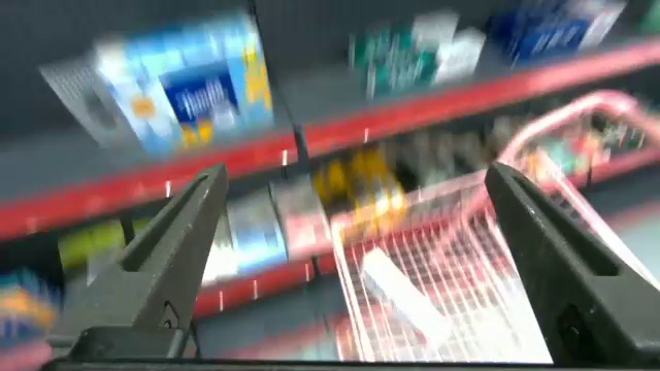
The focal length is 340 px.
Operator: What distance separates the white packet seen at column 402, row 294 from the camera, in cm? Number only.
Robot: 63.8
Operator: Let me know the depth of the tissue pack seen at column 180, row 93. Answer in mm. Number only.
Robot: 471
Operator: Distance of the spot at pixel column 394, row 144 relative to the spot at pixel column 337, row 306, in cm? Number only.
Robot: 58.0
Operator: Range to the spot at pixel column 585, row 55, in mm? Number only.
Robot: 669
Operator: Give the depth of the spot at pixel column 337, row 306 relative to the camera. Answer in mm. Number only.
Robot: 1172
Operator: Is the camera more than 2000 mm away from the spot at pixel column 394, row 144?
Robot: no
